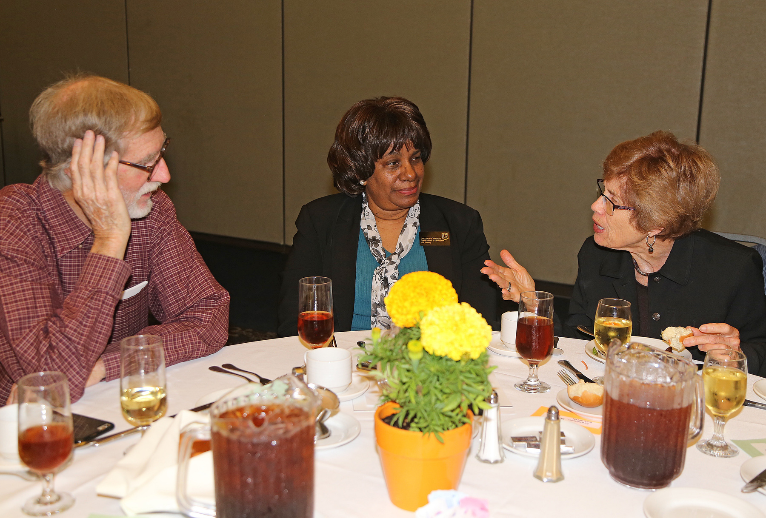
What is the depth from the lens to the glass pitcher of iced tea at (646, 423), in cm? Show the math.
Opposite edges: (649, 346), (649, 489)
Real span parallel to the image plane: about 25.3 cm
Span in the image = 489 - 346 = 143 px
Focal length: about 620 px
Depth = focal length * real span / span in the image = 620 * 25.3 / 143 = 109.7 cm
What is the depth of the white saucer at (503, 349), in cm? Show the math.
Opposite edges: (493, 334), (517, 357)
Real span parallel to the image plane: about 9.8 cm
Span in the image = sqrt((517 - 493)^2 + (357 - 334)^2) = 33 px
Depth = focal length * real span / span in the image = 620 * 9.8 / 33 = 184.1 cm
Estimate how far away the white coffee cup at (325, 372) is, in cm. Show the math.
Opposite edges: (306, 369), (352, 369)
Real span parallel to the image plane: about 10.7 cm
Span in the image = 352 - 306 = 46 px
Depth = focal length * real span / span in the image = 620 * 10.7 / 46 = 144.2 cm
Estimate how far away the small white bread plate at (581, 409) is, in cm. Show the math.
Opposite edges: (557, 394), (601, 415)
Real span parallel to the image plane: about 11.5 cm
Span in the image = sqrt((601 - 557)^2 + (415 - 394)^2) = 49 px
Depth = focal length * real span / span in the image = 620 * 11.5 / 49 = 145.5 cm
